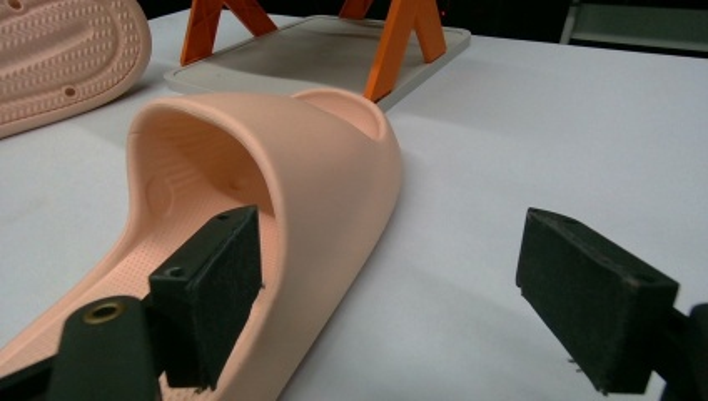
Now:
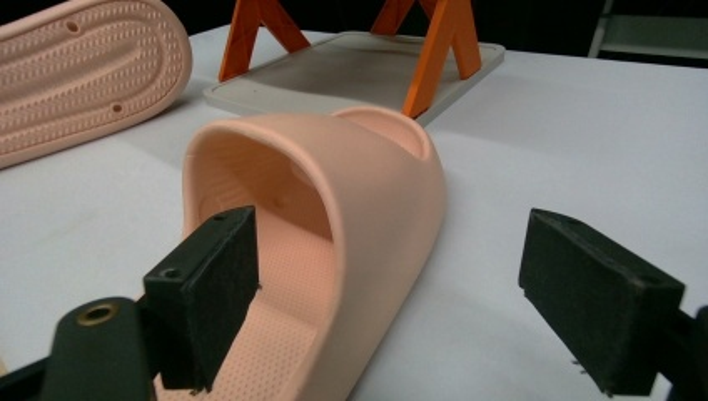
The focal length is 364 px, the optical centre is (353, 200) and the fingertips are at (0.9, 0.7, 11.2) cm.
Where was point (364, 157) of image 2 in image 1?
[312, 136]
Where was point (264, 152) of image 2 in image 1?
[215, 133]
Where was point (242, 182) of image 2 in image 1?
[194, 164]
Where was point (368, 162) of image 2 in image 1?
[315, 141]
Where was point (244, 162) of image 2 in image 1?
[194, 143]
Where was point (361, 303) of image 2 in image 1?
[307, 279]
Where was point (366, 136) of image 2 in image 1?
[319, 116]
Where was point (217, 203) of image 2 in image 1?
[167, 184]
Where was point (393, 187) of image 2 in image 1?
[342, 166]
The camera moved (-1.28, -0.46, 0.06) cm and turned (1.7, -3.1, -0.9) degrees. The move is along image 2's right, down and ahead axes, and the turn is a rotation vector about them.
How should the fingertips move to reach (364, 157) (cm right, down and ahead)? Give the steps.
Same point in image 1: (312, 136)
Lens distortion: small
With the camera's turn undone = (312, 136) rotated by (-1.7, 3.1, 0.9) degrees = (333, 147)
Disparity in x = 333 − 364 = -31 px
Pixels from centre = 333 − 353 = -20 px
Depth = (focal length × move right − pixels from centre × move ahead) ÷ disparity = (364 × (-1.28) − (-20) × 0.06) ÷ (-31) = (-465.92 − (-1.2)) ÷ (-31) = -464.72 ÷ (-31) = 15.0 cm
Right of the camera = (x − centre x) × depth ÷ focal length = (364 − 353) × 15.0 ÷ 364 = 0.5 cm
Down from the camera = (y − centre y) × depth ÷ focal length = (157 − 200) × 15.0 ÷ 364 = -1.8 cm
From the fingertips = (right, down, depth) − fingertips = (0.5, -1.8, 15.0) − (0.9, 0.7, 11.2) = (-0.4, -2.5, 3.8) cm
If I closed now, would that point be between the fingertips? no
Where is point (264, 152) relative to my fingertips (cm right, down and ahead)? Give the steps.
Same point in image 1: (215, 133)
Lens distortion: small
With the camera's turn undone = (215, 133) rotated by (-1.7, 3.1, 0.9) degrees = (239, 143)
Disparity in x = 239 − 264 = -25 px
Pixels from centre = 239 − 353 = -114 px
Depth = (focal length × move right − pixels from centre × move ahead) ÷ disparity = (364 × (-1.28) − (-114) × 0.06) ÷ (-25) = (-465.92 − (-6.84)) ÷ (-25) = -459.08 ÷ (-25) = 18.4 cm
Right of the camera = (x − centre x) × depth ÷ focal length = (264 − 353) × 18.4 ÷ 364 = -4.5 cm
Down from the camera = (y − centre y) × depth ÷ focal length = (152 − 200) × 18.4 ÷ 364 = -2.4 cm
From the fingertips = (right, down, depth) − fingertips = (-4.5, -2.4, 18.4) − (0.9, 0.7, 11.2) = (-5.4, -3.1, 7.2) cm
If I closed now, would that point be between the fingertips? no
